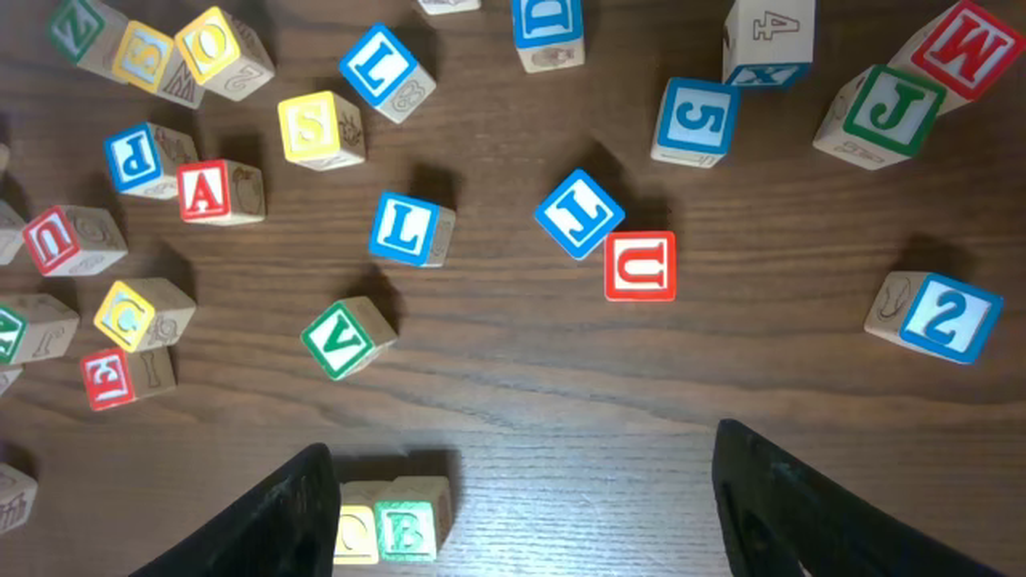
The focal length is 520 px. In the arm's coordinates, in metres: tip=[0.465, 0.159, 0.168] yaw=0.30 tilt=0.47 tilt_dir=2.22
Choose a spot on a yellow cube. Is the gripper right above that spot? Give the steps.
Yellow cube: at (148, 47)
Spot straight below the gripper: (567, 360)
Error right in the picture: about -0.214 m
Error up in the picture: about 0.160 m
Picture right, in the arm's axes = (cos(yaw), sin(yaw)) = (cos(0.30), sin(0.30)) = (0.955, 0.296)
Picture up, in the arm's axes = (-sin(yaw), cos(yaw)) = (-0.296, 0.955)
Move = error right * picture right + error up * picture up = -0.214 * (0.955, 0.296) + 0.160 * (-0.296, 0.955) = (-0.252, 0.089) m
Goal = tip + move = (0.465, 0.159) + (-0.252, 0.089) = (0.213, 0.248) m
Length of the move = sqrt((-0.252)^2 + 0.089^2) = 0.267 m
Lined up (within 0.02 m)? 0.267 >= 0.02, so no
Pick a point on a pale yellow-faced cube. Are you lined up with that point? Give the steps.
Pale yellow-faced cube: at (323, 127)
Spot straight below the gripper: (567, 360)
Error right in the picture: about -0.115 m
Error up in the picture: about 0.114 m
Picture right, in the arm's axes = (cos(yaw), sin(yaw)) = (cos(0.30), sin(0.30)) = (0.955, 0.296)
Picture up, in the arm's axes = (-sin(yaw), cos(yaw)) = (-0.296, 0.955)
Move = error right * picture right + error up * picture up = -0.115 * (0.955, 0.296) + 0.114 * (-0.296, 0.955) = (-0.144, 0.075) m
Goal = tip + move = (0.465, 0.159) + (-0.144, 0.075) = (0.321, 0.234) m
Length of the move = sqrt((-0.144)^2 + 0.075^2) = 0.162 m
Lined up (within 0.02 m)? 0.162 >= 0.02, so no
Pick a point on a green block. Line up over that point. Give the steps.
Green block: at (892, 114)
Spot straight below the gripper: (567, 360)
Error right in the picture: about 0.132 m
Error up in the picture: about 0.107 m
Picture right, in the arm's axes = (cos(yaw), sin(yaw)) = (cos(0.30), sin(0.30)) = (0.955, 0.296)
Picture up, in the arm's axes = (-sin(yaw), cos(yaw)) = (-0.296, 0.955)
Move = error right * picture right + error up * picture up = 0.132 * (0.955, 0.296) + 0.107 * (-0.296, 0.955) = (0.094, 0.141) m
Goal = tip + move = (0.465, 0.159) + (0.094, 0.141) = (0.559, 0.300) m
Length of the move = sqrt(0.094^2 + 0.141^2) = 0.169 m
Lined up before moving (within 0.02 m)? 0.169 >= 0.02, so no
